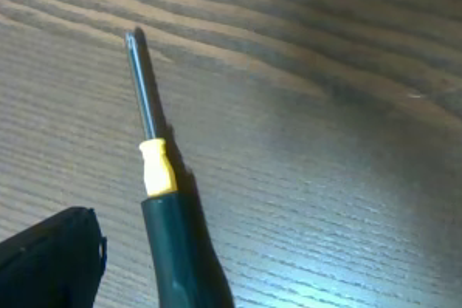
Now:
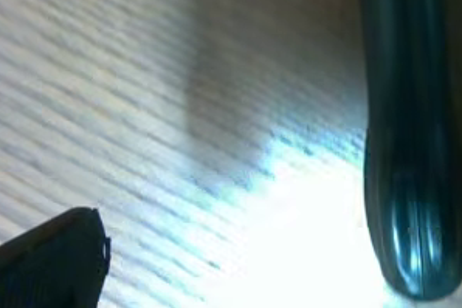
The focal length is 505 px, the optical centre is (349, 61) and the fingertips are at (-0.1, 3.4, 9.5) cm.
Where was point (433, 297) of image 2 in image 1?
out of view
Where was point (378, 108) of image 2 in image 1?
[163, 276]
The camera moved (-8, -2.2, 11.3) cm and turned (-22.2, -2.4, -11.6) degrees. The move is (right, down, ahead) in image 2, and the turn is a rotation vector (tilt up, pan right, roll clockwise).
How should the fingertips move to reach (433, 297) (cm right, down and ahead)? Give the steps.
In image 1: out of view, so can't triangulate
Estimated depth ≈ 11.2 cm
Right of the camera = (x − centre x) × depth / focal length = (433 − 349) × 11.2 / 505 = 1.9 cm
Down from the camera = (y − centre y) × depth / focal length = (297 − 61) × 11.2 / 505 = 5.2 cm
From the fingertips = (right, down, depth) − fingertips = (1.9, 5.2, 11.2) − (-0.1, 3.4, 9.5) = (2.0, 1.8, 1.7) cm
Is that point where the fingertips would close? no
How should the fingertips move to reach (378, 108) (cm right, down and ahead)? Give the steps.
In image 1: (163, 276)
Lens distortion: small
Without the rotation = (163, 276) rotated by (22.2, 2.4, 11.6) degrees = (181, 33)
Disparity in x = 181 − 378 = -197 px
Pixels from centre = 181 − 349 = -168 px
Depth = (focal length × move right − pixels from centre × move ahead) / disparity = (505 × (-8) − (-168) × 11.3) / (-197) = (-4040 − (-1898.4)) / (-197) = -2141.6 / (-197) = 10.9 cm
Right of the camera = (x − centre x) × depth / focal length = (378 − 349) × 10.9 / 505 = 0.6 cm
Down from the camera = (y − centre y) × depth / focal length = (108 − 61) × 10.9 / 505 = 1.0 cm
From the fingertips = (right, down, depth) − fingertips = (0.6, 1.0, 10.9) − (-0.1, 3.4, 9.5) = (0.7, -2.4, 1.4) cm
Is that point where the fingertips would close? no
